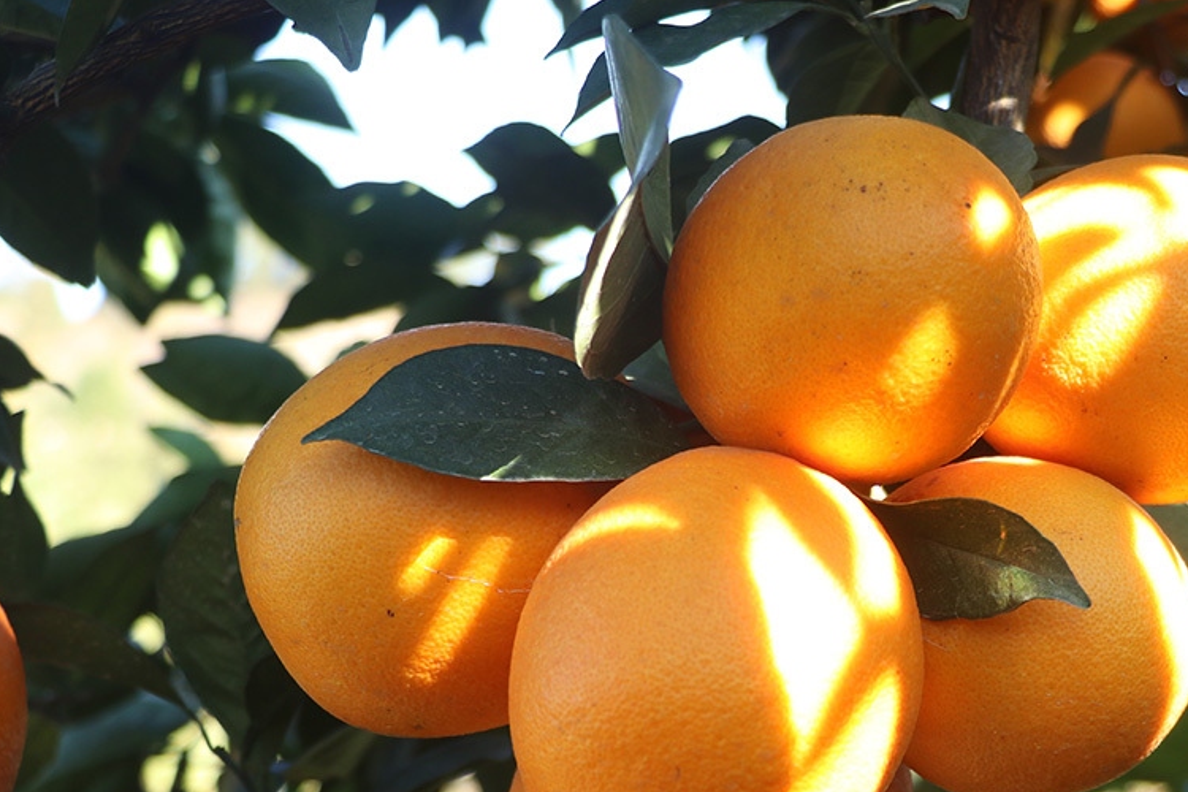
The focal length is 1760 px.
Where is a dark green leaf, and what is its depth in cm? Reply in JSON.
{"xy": [506, 417], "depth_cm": 34.3}
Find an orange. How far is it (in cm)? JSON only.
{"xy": [715, 670], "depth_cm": 30.5}
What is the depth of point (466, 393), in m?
0.343
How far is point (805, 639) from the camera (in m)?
0.311
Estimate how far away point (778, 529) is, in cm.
32.0
